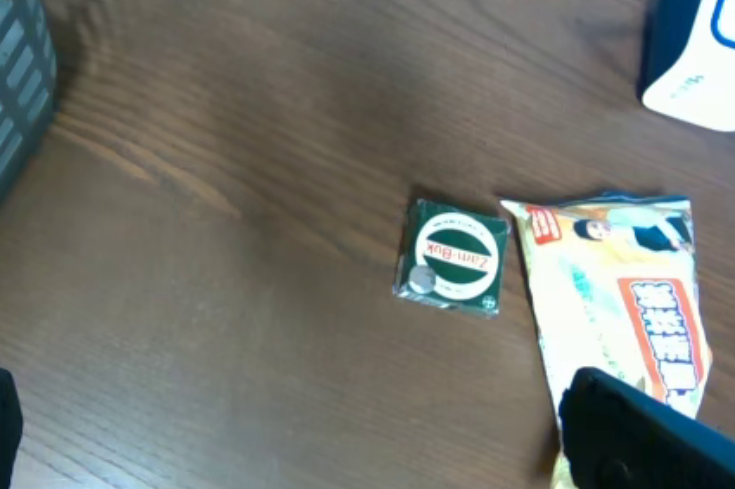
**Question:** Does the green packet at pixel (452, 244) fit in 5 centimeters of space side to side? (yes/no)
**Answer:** No.

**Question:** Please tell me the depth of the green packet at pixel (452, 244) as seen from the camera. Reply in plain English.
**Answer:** Depth: 35.8 centimeters.

